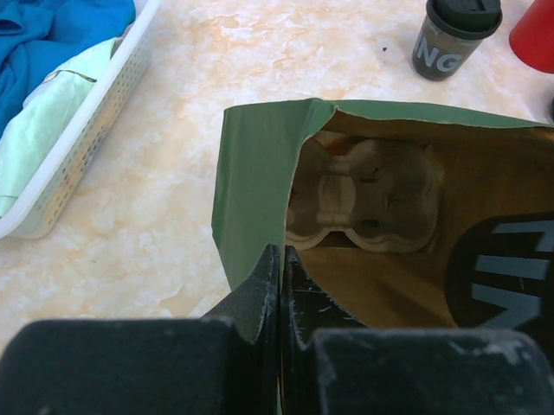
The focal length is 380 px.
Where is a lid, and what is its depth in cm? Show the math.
Pixel: (467, 17)
Edges: (430, 19), (501, 19)
Apparent size = 501 - 430 = 71 px
Real size ≈ 8.3 cm
Depth = focal length · real size / apparent size = 380 · 8.3 / 71 = 44.4 cm
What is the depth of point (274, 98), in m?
0.48
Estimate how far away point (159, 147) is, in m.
0.44
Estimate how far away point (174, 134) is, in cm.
45.3
